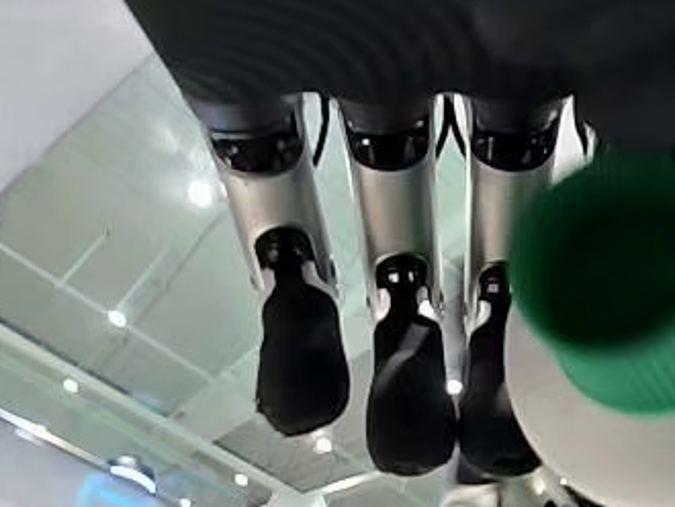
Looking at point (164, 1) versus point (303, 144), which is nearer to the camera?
point (164, 1)

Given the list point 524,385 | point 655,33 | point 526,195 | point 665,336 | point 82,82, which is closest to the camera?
point 655,33

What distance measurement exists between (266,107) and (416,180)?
0.037m

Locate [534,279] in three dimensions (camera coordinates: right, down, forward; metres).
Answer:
(0.027, 0.003, 0.085)

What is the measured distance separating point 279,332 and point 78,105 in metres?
0.541

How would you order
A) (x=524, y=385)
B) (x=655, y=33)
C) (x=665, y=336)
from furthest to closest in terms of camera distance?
(x=524, y=385), (x=665, y=336), (x=655, y=33)

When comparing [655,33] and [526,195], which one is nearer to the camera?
[655,33]

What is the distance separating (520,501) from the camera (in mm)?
174

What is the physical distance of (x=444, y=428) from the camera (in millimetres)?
126

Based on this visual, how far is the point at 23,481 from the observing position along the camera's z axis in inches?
18.06

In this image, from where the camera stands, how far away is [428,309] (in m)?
0.142

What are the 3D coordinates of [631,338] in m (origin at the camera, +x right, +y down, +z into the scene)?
(0.038, 0.011, 0.078)

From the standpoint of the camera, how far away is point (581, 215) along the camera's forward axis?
0.084 meters

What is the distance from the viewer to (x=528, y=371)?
0.101m

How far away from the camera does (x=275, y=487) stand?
553 millimetres

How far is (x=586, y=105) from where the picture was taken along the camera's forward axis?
6.9 cm

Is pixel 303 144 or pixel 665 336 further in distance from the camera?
pixel 303 144

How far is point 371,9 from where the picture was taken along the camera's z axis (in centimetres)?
7.1

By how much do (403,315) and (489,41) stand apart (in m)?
0.080

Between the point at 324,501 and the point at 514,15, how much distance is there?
1.835 ft

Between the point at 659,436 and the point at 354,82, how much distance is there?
0.066 metres

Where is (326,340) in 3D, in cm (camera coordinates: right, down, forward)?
(-0.2, 1.8, 13.4)

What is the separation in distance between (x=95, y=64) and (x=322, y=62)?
61.6 centimetres
